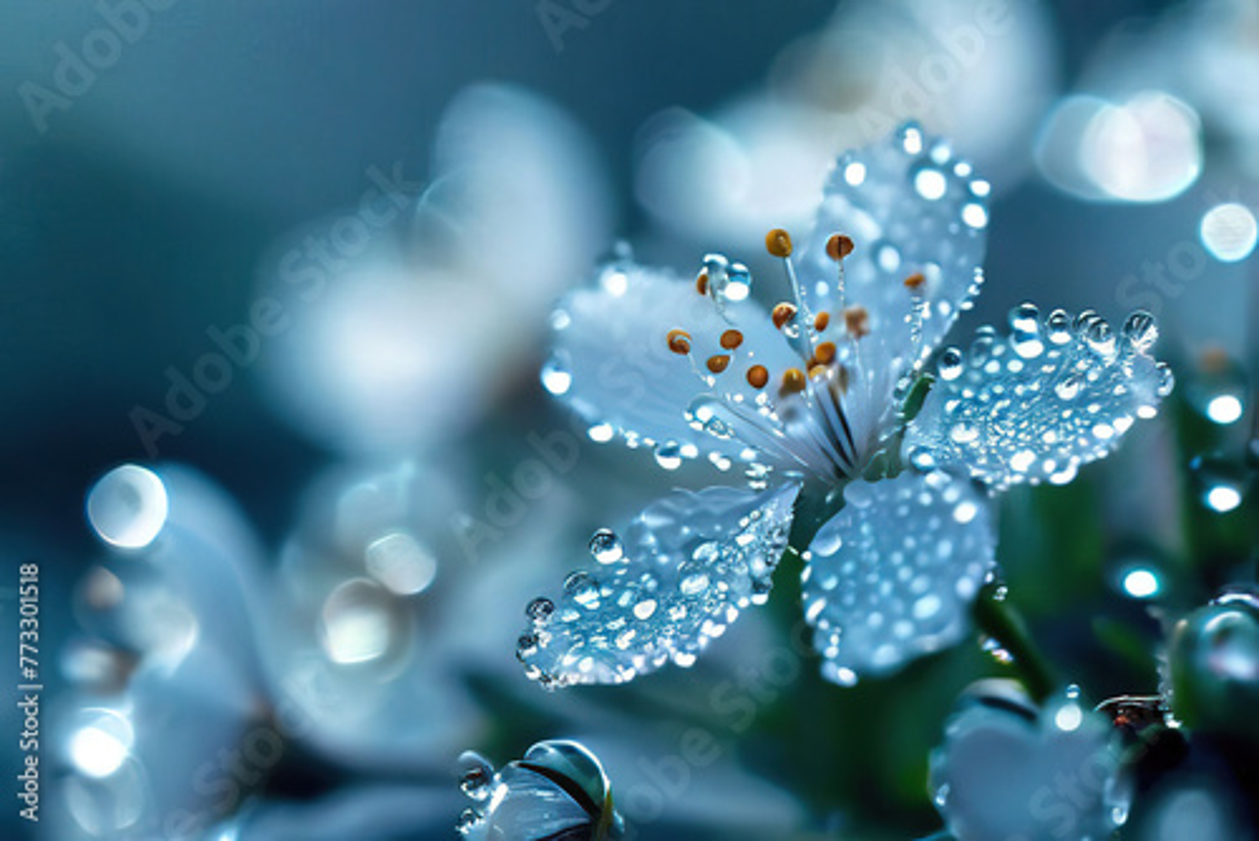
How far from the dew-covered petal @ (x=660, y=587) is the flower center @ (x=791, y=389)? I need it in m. 0.009 meters.
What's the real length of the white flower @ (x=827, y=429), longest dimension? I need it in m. 0.025 meters.
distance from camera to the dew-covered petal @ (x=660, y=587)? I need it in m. 0.060 meters.
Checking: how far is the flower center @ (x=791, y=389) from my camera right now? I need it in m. 0.064 meters.
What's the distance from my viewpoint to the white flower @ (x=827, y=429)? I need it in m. 0.063 meters.
